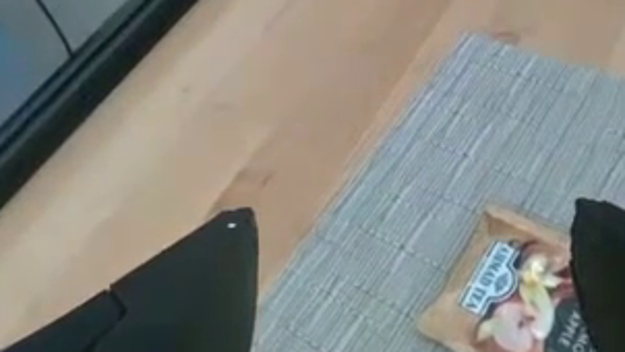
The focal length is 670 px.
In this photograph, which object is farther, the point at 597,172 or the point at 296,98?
the point at 296,98

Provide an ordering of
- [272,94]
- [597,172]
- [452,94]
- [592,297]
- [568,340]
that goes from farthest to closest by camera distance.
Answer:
[272,94]
[452,94]
[597,172]
[568,340]
[592,297]

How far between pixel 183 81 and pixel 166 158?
55mm

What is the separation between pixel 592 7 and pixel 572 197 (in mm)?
120

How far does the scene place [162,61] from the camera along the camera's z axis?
1.333 ft

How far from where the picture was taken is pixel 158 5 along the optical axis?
1.338 ft

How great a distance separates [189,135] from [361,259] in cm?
12.5

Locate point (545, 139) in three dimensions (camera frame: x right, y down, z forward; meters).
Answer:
(0.108, -0.017, 0.307)

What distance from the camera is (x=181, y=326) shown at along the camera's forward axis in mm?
74

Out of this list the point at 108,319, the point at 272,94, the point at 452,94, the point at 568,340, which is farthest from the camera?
the point at 272,94

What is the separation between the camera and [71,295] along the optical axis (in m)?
0.33

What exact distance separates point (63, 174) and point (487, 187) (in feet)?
0.74

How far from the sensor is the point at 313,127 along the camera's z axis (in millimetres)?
348

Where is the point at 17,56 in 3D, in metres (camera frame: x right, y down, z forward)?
(-0.811, -0.330, 1.856)

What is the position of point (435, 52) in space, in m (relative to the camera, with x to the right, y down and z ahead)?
(0.066, -0.067, 0.355)

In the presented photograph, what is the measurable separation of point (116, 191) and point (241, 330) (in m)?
0.28

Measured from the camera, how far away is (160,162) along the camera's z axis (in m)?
0.36

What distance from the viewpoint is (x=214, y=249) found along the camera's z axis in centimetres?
9.0

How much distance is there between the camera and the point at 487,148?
31.3cm

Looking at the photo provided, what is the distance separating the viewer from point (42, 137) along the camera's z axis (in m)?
0.38

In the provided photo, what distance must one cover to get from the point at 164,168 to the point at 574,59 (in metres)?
0.22

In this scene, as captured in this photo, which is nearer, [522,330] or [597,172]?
[522,330]

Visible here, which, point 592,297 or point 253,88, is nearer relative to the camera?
point 592,297
